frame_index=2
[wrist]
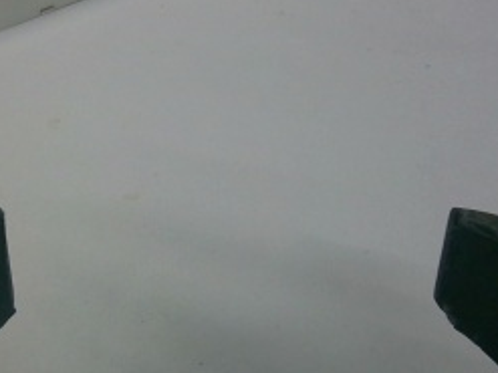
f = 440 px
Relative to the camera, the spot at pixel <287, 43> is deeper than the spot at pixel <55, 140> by 5cm.
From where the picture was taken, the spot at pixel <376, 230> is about 16cm away.
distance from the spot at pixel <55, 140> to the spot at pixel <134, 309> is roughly 9cm
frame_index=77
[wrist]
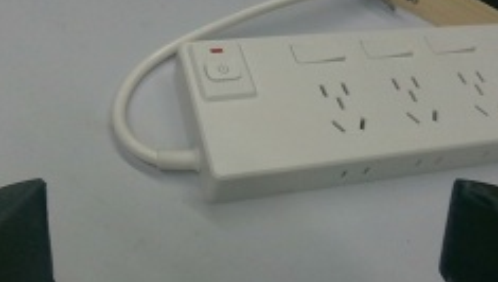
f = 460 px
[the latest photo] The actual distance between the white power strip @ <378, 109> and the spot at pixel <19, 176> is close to 18cm.
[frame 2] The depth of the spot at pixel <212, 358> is 13cm.
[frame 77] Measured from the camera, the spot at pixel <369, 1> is 34cm away.
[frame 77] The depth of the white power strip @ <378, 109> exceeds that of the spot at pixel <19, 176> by 4cm.
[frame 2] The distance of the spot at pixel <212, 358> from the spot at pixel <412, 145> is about 12cm.
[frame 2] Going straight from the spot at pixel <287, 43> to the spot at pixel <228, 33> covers 3cm.
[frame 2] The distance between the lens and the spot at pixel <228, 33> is 23cm.
